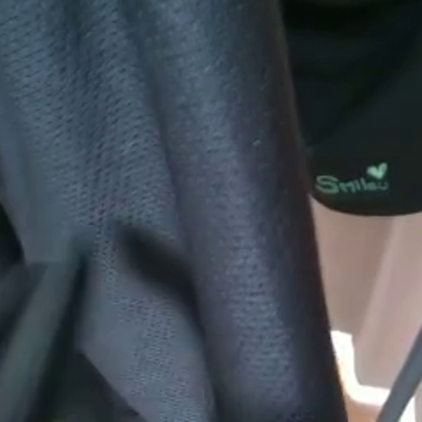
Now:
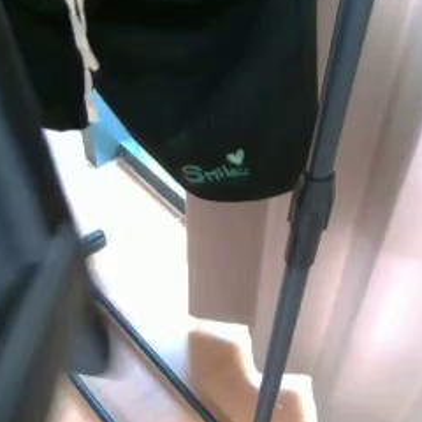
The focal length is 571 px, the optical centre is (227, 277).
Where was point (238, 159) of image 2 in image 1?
[379, 172]
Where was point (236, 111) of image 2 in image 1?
[386, 120]
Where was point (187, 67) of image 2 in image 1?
[336, 70]
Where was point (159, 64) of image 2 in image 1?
[306, 65]
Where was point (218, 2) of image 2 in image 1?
[381, 3]
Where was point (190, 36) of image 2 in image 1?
[345, 37]
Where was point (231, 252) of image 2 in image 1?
[344, 260]
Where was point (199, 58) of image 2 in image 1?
[351, 62]
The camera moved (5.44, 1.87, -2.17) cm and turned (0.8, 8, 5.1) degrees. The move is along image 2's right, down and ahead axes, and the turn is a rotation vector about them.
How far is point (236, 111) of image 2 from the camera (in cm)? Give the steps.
Match in image 1: (386, 120)
Lens distortion: small
Without the rotation = (386, 120) rotated by (-0.8, -8, -5.1) degrees = (289, 123)
Disparity in x = 289 − 236 = 53 px
Pixels from centre = 289 − 227 = 62 px
Depth = (focal length × move right − pixels from centre × move ahead) ÷ disparity = (571 × 5.44 − 62 × (-2.17)) ÷ 53 = (3106.24 − (-134.54)) ÷ 53 = 3240.78 ÷ 53 = 61.1 cm
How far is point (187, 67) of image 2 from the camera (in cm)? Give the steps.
Match in image 1: (336, 70)
Lens distortion: small
Without the rotation = (336, 70) rotated by (-0.8, -8, -5.1) degrees = (237, 77)
Disparity in x = 237 − 187 = 50 px
Pixels from centre = 237 − 227 = 10 px
Depth = (focal length × move right − pixels from centre × move ahead) ÷ disparity = (571 × 5.44 − 10 × (-2.17)) ÷ 50 = (3106.24 − (-21.7)) ÷ 50 = 3127.94 ÷ 50 = 62.6 cm
